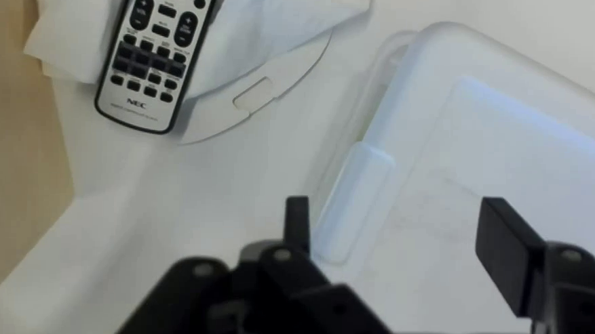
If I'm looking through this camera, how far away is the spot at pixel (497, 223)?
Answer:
15.0 cm
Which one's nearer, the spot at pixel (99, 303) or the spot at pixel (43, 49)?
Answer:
the spot at pixel (43, 49)
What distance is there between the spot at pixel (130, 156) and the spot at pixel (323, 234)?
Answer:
16.2 cm
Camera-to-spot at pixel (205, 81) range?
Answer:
32.3 cm
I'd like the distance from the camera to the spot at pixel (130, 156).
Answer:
34.2 cm
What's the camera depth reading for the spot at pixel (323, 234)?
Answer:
25.2 cm
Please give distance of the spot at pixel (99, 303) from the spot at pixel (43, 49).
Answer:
18.4 cm
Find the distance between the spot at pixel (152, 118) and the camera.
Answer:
31.7 cm
